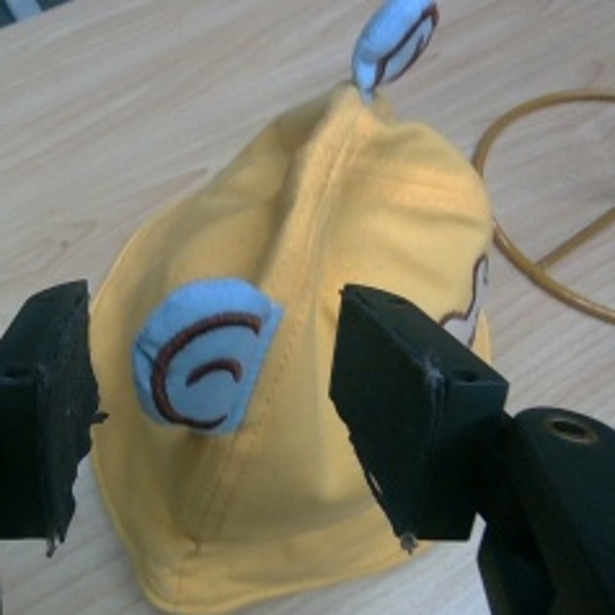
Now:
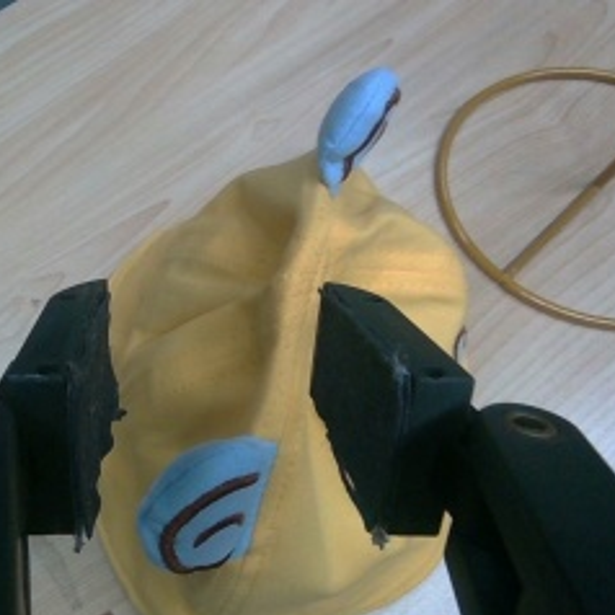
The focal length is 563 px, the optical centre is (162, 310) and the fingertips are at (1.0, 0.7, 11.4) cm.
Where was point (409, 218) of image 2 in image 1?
[440, 135]
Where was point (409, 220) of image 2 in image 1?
[439, 137]
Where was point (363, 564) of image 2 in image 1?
[358, 487]
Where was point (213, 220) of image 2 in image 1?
[246, 160]
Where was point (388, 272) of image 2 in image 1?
[413, 186]
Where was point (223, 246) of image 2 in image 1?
[252, 175]
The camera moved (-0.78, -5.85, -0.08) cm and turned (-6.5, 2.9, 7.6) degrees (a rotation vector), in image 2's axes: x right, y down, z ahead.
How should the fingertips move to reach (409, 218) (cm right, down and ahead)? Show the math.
Same point in image 1: (440, 135)
Lens distortion: small
Without the rotation = (440, 135) rotated by (6.5, -2.9, -7.6) degrees = (387, 32)
Disparity in y = 32 - 218 = -186 px
Pixels from centre = 32 - 310 = -278 px
Depth = (focal length · move down - pixels from centre · move ahead) / disparity = (563 · (-5.85) - (-278) · (-0.08)) / (-186) = (-3293.55 - 22.24) / (-186) = -3315.79 / (-186) = 17.8 cm
Right of the camera = (x - centre x) · depth / focal length = (409 - 162) · 17.8 / 563 = 7.8 cm
Down from the camera = (y - centre y) · depth / focal length = (218 - 310) · 17.8 / 563 = -2.9 cm
From the fingertips = (right, down, depth) - fingertips = (7.8, -2.9, 17.8) - (1.0, 0.7, 11.4) = (6.8, -3.6, 6.4) cm
If I closed now, would that point be between the fingertips? no
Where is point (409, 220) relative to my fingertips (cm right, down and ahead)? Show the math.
Same point in image 1: (439, 137)
Lens distortion: small
Without the rotation = (439, 137) rotated by (6.5, -2.9, -7.6) degrees = (386, 35)
Disparity in y = 35 - 220 = -185 px
Pixels from centre = 35 - 310 = -275 px
Depth = (focal length · move down - pixels from centre · move ahead) / disparity = (563 · (-5.85) - (-275) · (-0.08)) / (-185) = (-3293.55 - 22) / (-185) = -3315.55 / (-185) = 17.9 cm
Right of the camera = (x - centre x) · depth / focal length = (409 - 162) · 17.9 / 563 = 7.9 cm
Down from the camera = (y - centre y) · depth / focal length = (220 - 310) · 17.9 / 563 = -2.9 cm
From the fingertips = (right, down, depth) - fingertips = (7.9, -2.9, 17.9) - (1.0, 0.7, 11.4) = (6.9, -3.6, 6.5) cm
If I closed now, would that point be between the fingertips? no
